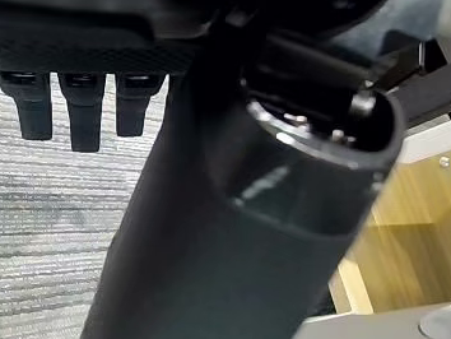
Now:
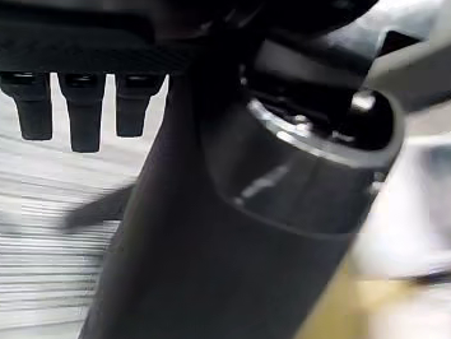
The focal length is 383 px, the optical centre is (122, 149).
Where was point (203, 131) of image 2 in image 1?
on the gripper
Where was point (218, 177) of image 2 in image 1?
on the gripper
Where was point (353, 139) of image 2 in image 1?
on the gripper
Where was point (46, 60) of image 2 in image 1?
on the gripper
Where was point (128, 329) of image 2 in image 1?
on the gripper
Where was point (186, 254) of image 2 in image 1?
on the gripper
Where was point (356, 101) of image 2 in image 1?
on the gripper
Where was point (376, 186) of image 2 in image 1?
on the gripper
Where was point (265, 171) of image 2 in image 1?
on the gripper
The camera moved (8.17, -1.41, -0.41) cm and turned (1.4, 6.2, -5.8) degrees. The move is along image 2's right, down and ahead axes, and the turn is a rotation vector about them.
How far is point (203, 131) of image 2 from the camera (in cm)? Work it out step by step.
In image 1: it moves with the camera, so can't triangulate
Depth by eye ≈ 6.0 cm
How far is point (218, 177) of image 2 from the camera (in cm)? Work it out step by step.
In image 1: it moves with the camera, so can't triangulate
Depth by eye ≈ 5.8 cm
